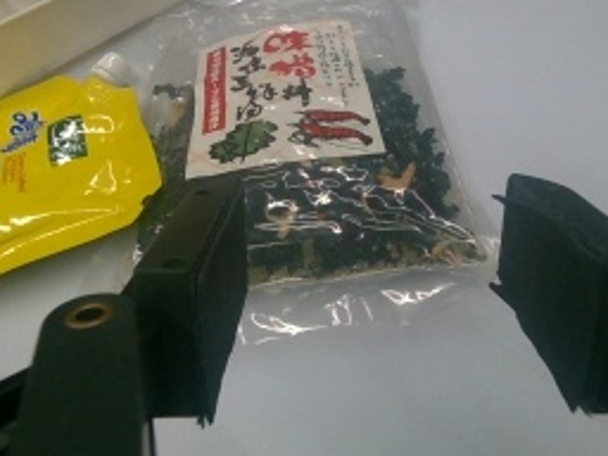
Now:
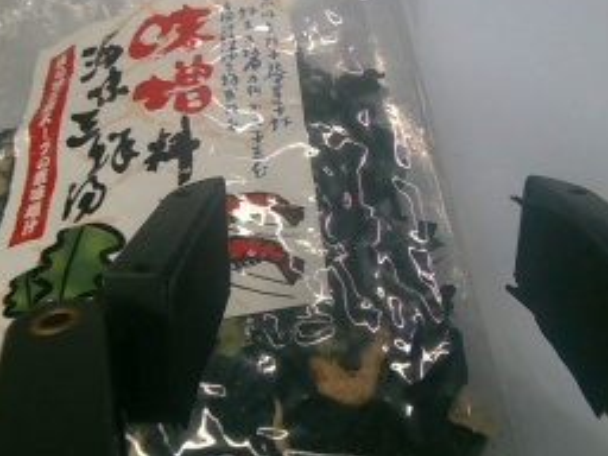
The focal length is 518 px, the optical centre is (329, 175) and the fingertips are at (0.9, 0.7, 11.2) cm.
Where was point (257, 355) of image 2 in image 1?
[351, 174]
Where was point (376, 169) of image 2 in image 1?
[405, 110]
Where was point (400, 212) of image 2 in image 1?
[418, 127]
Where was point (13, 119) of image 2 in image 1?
[187, 80]
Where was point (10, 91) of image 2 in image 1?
[183, 67]
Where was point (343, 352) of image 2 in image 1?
[392, 173]
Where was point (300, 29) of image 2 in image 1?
[360, 46]
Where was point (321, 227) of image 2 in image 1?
[379, 127]
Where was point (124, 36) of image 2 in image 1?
[259, 42]
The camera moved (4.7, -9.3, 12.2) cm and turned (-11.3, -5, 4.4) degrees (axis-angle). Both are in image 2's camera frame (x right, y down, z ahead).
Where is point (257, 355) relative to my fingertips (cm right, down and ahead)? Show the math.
Match in image 1: (351, 174)
Lens distortion: small
Corrected for the turn = (351, 174) rotated by (11.3, 5, -4.4) degrees = (393, 67)
Shift in y = 67 − 355 = -288 px
Pixels from centre = 67 − 175 = -108 px
Depth = (focal length × move down − pixels from centre × move ahead) ÷ shift = (518 × (-9.3) − (-108) × 12.2) ÷ (-288) = (-4817.4 − (-1317.6)) ÷ (-288) = -3499.8 ÷ (-288) = 12.2 cm
Right of the camera = (x − centre x) × depth ÷ focal length = (257 − 329) × 12.2 ÷ 518 = -1.7 cm
Down from the camera = (y − centre y) × depth ÷ focal length = (355 − 175) × 12.2 ÷ 518 = 4.2 cm
Offset = (right, down, depth) − fingertips = (-1.7, 4.2, 12.2) − (0.9, 0.7, 11.2) = (-2.6, 3.5, 1.0) cm
Between the fingers? no
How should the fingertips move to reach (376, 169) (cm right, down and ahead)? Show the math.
Match in image 1: (405, 110)
Lens distortion: small
Corrected for the turn = (405, 110) rotated by (11.3, 5, -4.4) degrees = (447, -8)
Shift in y = -8 − 169 = -177 px
Pixels from centre = -8 − 175 = -183 px
Depth = (focal length × move down − pixels from centre × move ahead) ÷ shift = (518 × (-9.3) − (-183) × 12.2) ÷ (-177) = (-4817.4 − (-2232.6)) ÷ (-177) = -2584.8 ÷ (-177) = 14.6 cm
Right of the camera = (x − centre x) × depth ÷ focal length = (376 − 329) × 14.6 ÷ 518 = 1.3 cm
Down from the camera = (y − centre y) × depth ÷ focal length = (169 − 175) × 14.6 ÷ 518 = -0.2 cm
Offset = (right, down, depth) − fingertips = (1.3, -0.2, 14.6) − (0.9, 0.7, 11.2) = (0.4, -0.9, 3.4) cm
Between the fingers? no
